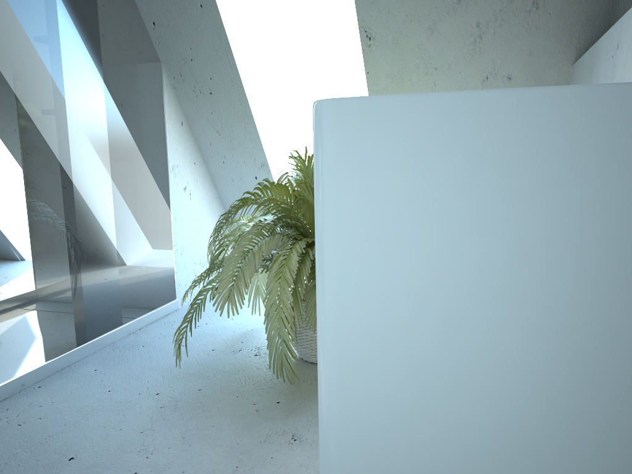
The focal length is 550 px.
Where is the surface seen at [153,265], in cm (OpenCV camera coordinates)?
(-86, 15, 290)

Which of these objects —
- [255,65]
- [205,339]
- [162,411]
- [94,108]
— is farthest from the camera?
[255,65]

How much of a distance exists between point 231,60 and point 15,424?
191 cm

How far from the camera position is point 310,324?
202 centimetres

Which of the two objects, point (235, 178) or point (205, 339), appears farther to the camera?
point (235, 178)

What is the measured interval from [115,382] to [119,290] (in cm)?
61

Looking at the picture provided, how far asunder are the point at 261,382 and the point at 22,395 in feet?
2.91

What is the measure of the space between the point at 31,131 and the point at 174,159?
1.00m

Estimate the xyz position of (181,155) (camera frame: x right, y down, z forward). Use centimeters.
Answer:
(-77, -47, 313)

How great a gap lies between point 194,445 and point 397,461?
64.0 inches

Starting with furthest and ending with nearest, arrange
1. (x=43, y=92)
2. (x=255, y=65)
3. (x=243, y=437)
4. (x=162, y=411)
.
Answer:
(x=255, y=65) → (x=43, y=92) → (x=162, y=411) → (x=243, y=437)

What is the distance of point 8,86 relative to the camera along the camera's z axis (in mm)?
1996

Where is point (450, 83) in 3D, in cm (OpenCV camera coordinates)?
(64, -74, 263)

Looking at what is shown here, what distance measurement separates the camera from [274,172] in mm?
3367

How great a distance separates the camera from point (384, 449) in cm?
19

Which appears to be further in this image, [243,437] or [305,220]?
[305,220]

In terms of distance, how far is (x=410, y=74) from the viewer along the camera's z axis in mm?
2642

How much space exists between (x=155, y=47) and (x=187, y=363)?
5.40ft

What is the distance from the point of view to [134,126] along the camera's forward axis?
2.71m

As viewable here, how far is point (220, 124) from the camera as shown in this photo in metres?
3.14

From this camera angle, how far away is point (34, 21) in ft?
6.90

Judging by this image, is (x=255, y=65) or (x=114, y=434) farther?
(x=255, y=65)

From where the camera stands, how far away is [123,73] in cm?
262
